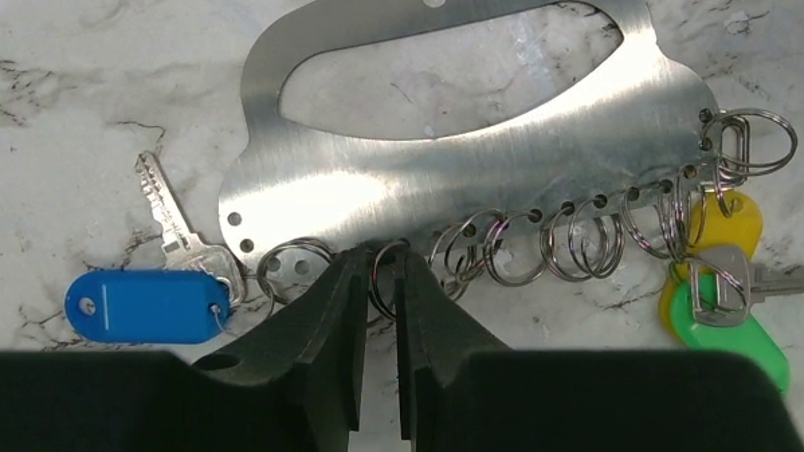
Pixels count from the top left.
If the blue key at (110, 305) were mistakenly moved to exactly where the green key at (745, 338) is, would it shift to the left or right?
right
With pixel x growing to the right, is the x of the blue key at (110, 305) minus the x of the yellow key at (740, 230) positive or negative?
negative
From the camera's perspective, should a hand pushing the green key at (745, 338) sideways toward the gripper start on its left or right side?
right
